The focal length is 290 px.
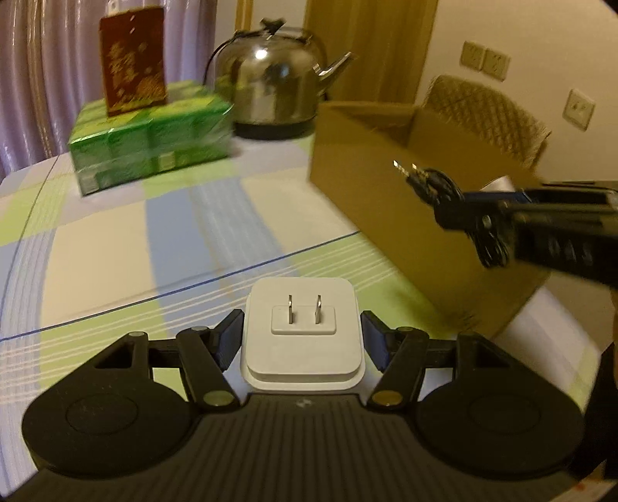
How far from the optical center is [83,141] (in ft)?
0.969

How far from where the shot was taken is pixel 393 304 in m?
0.285

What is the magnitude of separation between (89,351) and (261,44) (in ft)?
1.831

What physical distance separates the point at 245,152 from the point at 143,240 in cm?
25.6

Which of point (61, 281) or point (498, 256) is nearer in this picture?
point (498, 256)

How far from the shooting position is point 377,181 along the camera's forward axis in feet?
0.991

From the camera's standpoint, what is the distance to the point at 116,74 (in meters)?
0.304

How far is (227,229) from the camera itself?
0.336 m

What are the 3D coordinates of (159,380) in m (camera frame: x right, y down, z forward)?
(-0.116, 0.107, 0.193)

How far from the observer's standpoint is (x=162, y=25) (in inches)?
11.50

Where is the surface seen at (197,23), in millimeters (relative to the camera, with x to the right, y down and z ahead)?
(-493, -1035, 967)

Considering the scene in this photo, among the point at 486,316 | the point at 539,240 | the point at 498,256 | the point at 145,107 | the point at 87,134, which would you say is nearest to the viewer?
the point at 539,240

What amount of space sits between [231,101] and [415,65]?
697mm

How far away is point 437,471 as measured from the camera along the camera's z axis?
0.037 metres

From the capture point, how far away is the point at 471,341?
8.3cm

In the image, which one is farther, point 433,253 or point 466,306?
point 433,253

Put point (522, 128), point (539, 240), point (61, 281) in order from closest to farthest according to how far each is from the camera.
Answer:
point (539, 240) → point (61, 281) → point (522, 128)

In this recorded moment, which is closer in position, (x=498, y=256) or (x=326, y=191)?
(x=498, y=256)

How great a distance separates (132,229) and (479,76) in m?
0.980

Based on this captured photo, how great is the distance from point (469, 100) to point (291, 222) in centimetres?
73.4

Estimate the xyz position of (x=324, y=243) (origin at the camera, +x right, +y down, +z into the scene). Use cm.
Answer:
(2.3, -0.5, 34.1)

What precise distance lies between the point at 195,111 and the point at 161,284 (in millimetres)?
267

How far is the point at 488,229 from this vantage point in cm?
13.7
